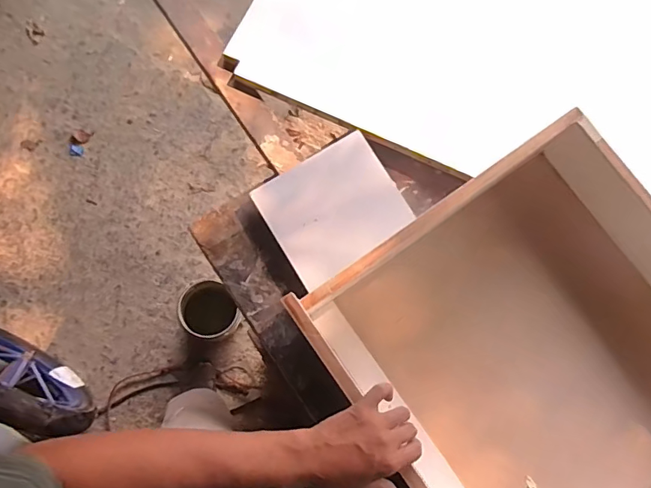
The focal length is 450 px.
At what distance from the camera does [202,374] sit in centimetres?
146.0

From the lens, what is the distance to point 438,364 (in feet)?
2.272

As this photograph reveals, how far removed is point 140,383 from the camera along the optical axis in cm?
146.1

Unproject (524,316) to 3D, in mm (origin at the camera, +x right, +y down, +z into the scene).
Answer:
(311, 115, 697)

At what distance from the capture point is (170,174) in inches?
66.48

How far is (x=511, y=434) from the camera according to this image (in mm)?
666

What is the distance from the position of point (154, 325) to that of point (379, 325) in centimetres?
111.1

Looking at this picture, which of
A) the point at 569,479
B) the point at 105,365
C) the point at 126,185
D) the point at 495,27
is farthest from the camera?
the point at 126,185

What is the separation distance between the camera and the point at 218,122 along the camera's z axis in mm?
1759

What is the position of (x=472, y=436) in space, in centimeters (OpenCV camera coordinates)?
(22.5, 29.8, 67.1)

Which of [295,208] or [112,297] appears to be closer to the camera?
[295,208]

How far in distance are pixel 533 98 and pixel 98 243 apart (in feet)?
4.678

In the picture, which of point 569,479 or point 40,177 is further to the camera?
point 40,177

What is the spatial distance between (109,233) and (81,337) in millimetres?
365

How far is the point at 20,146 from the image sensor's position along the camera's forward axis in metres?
1.714

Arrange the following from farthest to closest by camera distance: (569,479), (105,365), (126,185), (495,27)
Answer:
(126,185), (105,365), (495,27), (569,479)

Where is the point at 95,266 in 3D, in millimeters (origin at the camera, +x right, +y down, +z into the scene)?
(-803, 84, 1586)

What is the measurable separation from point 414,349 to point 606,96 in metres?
0.819

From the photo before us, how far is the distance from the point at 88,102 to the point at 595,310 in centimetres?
181.1

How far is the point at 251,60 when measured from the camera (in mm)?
798

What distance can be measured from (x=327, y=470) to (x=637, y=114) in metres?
1.076

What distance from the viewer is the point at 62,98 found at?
5.783 ft
